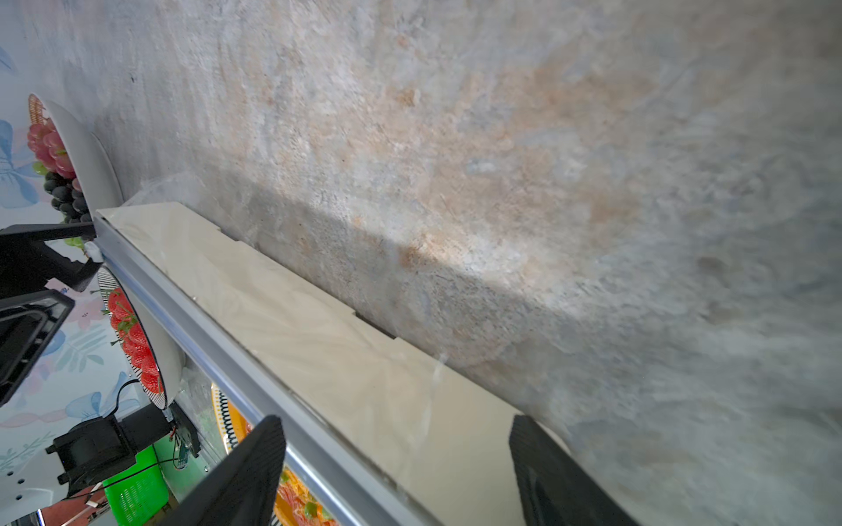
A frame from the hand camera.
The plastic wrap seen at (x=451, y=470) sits 29 millimeters from the gripper's fingertips.
